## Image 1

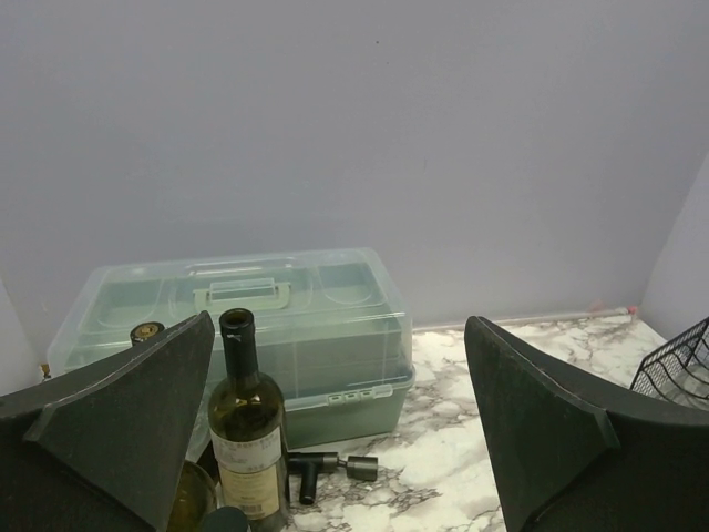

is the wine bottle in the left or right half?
left
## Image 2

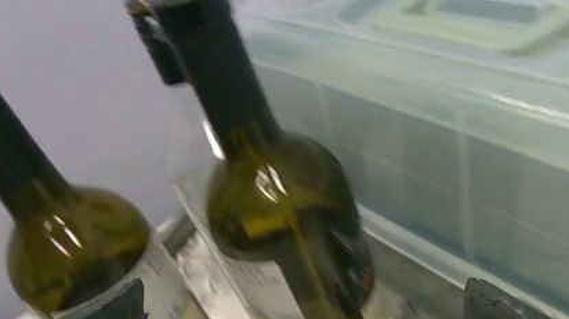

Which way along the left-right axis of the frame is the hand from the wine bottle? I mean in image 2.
right
